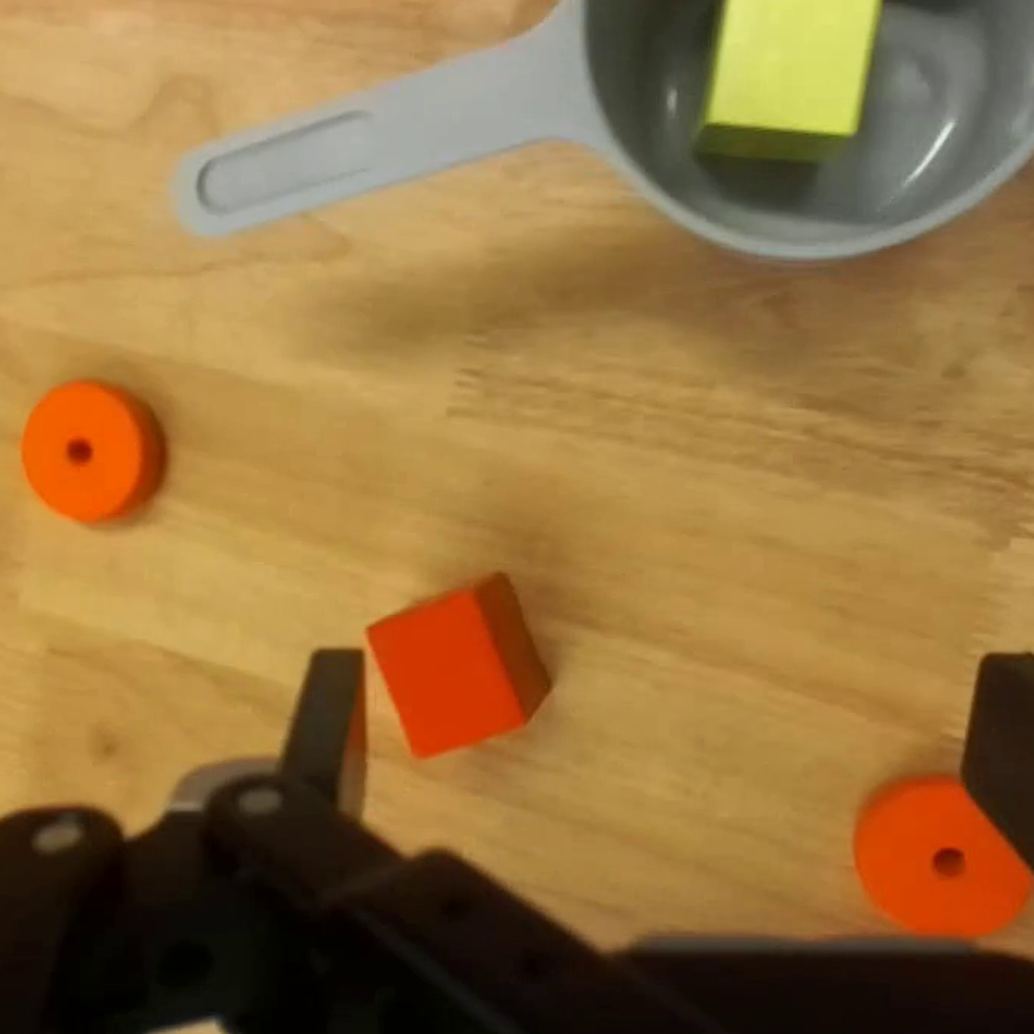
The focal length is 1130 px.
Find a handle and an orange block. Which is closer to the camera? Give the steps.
Handle: pixel (500, 102), depth ≈ 20.5 cm
Orange block: pixel (452, 647), depth ≈ 24.5 cm
Compare the depths: 20.5 < 24.5
Closer to the camera: handle
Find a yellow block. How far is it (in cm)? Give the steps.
Pixel: (752, 128)
Edge pixels: (713, 62), (864, 89)
Size in pixels = √((864 - 713)² + (89 - 62)²) = 153 px
Real size ≈ 2.9 cm
Distance from the camera = focal length × real size / size in pixels = 1130 × 2.9 / 153 = 21.4 cm
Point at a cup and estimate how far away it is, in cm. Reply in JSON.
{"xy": [595, 82], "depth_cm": 20.2}
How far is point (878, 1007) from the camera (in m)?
0.089
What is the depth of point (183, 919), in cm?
11.2
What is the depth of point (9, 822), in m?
0.109
